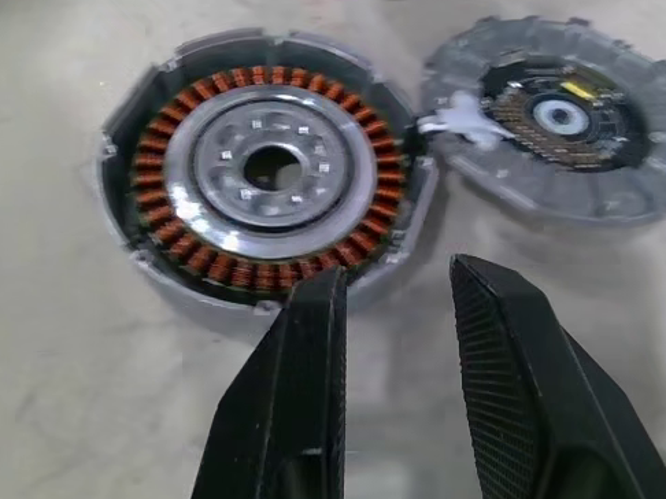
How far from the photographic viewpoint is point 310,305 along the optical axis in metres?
0.079

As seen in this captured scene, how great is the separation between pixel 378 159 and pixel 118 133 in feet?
0.246

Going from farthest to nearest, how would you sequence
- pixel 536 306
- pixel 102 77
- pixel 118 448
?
pixel 102 77
pixel 118 448
pixel 536 306

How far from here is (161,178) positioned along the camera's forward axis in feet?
0.499

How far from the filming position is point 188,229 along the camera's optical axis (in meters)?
0.148

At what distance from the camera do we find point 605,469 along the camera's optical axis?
0.185 ft

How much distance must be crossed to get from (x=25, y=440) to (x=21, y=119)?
100 mm

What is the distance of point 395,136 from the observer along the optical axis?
6.55 inches

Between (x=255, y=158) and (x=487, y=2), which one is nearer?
(x=255, y=158)

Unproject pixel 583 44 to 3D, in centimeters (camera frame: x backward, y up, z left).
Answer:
(-18.1, 7.0, -8.6)

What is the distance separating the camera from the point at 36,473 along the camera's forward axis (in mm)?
136

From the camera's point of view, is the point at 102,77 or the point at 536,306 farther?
the point at 102,77

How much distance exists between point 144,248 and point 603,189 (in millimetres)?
131

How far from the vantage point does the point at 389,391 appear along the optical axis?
149mm

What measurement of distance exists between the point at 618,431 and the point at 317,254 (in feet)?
0.323

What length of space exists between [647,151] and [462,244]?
0.209 feet

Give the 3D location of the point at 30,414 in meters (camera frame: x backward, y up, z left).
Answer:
(-0.141, -0.043, 0.078)

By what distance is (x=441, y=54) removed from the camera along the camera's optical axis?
7.01 inches

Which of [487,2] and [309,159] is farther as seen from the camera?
[487,2]

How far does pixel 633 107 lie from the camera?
0.565ft

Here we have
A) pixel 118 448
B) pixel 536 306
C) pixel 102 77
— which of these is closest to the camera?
pixel 536 306

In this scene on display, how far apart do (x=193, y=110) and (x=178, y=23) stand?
65 millimetres

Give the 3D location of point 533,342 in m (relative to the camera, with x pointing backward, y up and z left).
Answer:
(-0.068, -0.012, -0.026)
